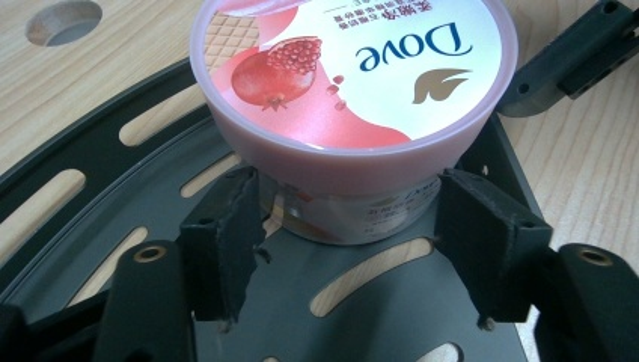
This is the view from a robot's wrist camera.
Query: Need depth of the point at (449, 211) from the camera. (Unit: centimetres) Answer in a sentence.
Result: Looking through the camera, the point at (449, 211) is about 9 cm away.
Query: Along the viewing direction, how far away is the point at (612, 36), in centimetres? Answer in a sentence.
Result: The range from the camera to the point at (612, 36) is 10 cm.
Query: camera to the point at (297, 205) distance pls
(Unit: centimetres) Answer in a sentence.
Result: The point at (297, 205) sits 9 cm from the camera.
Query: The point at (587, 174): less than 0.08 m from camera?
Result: Nope
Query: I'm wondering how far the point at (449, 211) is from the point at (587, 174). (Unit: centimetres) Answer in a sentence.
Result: From the point at (587, 174) to the point at (449, 211) it is 11 cm.
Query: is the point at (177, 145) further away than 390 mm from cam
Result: Nope
